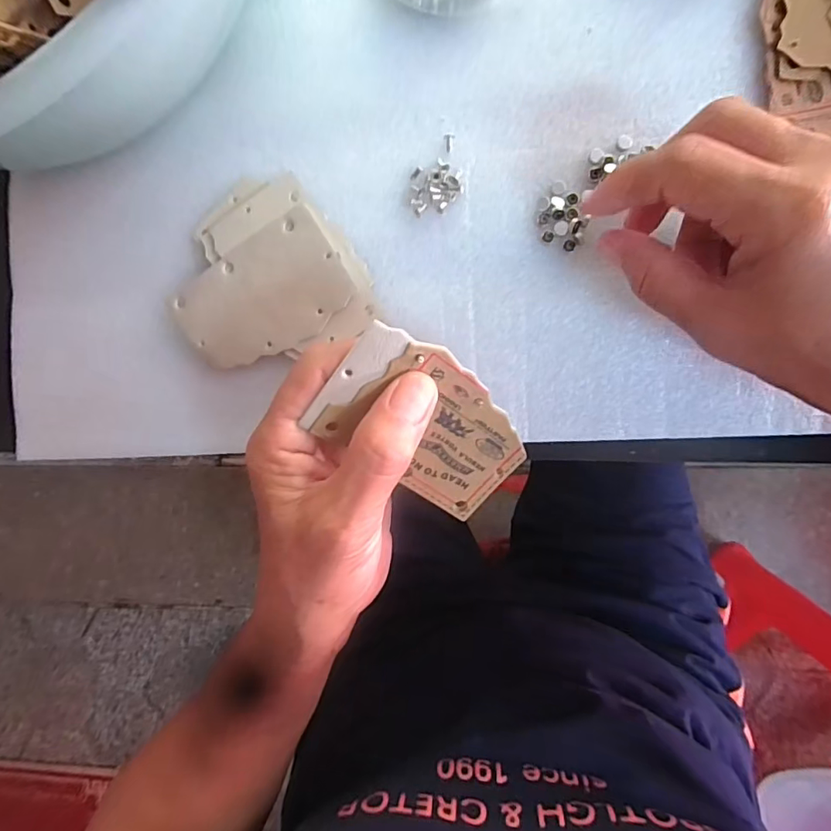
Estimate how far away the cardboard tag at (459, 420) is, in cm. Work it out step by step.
Endpoints: (337, 365), (516, 469)
True span: about 8.1 cm
Apparent span = sqrt((516 - 337)^2 + (469 - 365)^2) = 207 px
Focal length: about 500 px
Depth = focal length * true span / apparent span = 500 * 8.1 / 207 = 19.6 cm
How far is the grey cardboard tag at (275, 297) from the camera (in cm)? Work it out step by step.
Endpoints: (194, 347), (336, 253)
True span: about 8.4 cm
Apparent span = sqrt((336 - 194)^2 + (347 - 253)^2) = 170 px
Depth = focal length * true span / apparent span = 500 * 8.4 / 170 = 24.7 cm
